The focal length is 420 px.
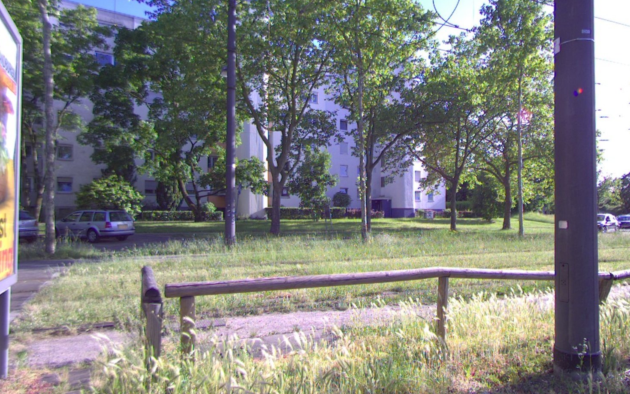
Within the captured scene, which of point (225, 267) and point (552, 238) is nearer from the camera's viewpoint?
point (552, 238)

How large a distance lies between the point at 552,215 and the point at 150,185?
1673 inches

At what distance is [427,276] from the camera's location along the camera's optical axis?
8.37 meters

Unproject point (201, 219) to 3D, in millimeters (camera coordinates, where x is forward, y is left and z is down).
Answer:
(32854, 8487, 1666)

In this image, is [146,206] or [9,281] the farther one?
[146,206]

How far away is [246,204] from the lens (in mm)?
42354

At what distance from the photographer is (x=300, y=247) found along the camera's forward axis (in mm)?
12568

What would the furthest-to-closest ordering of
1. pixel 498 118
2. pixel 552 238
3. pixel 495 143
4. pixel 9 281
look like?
pixel 498 118
pixel 495 143
pixel 9 281
pixel 552 238

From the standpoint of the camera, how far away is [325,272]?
346 inches

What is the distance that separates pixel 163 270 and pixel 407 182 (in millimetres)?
46234

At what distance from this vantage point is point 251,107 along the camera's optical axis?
74.6 ft

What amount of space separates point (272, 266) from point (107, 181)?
1217 inches

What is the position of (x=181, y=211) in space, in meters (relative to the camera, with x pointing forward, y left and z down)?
(38.30, 11.68, 1.23)

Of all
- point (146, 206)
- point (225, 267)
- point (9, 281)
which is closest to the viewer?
point (9, 281)

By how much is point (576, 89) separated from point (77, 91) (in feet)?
116

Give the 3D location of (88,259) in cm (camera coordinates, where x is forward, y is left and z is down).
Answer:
(1019, 518, 138)

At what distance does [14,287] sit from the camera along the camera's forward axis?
25.4 feet

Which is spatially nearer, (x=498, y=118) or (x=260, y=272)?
(x=260, y=272)

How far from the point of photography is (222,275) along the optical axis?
8.23 meters

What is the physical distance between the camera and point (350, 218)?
39.1 m

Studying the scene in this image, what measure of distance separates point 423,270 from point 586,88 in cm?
624

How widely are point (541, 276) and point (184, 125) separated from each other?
85.6ft

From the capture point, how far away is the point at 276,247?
12.3m
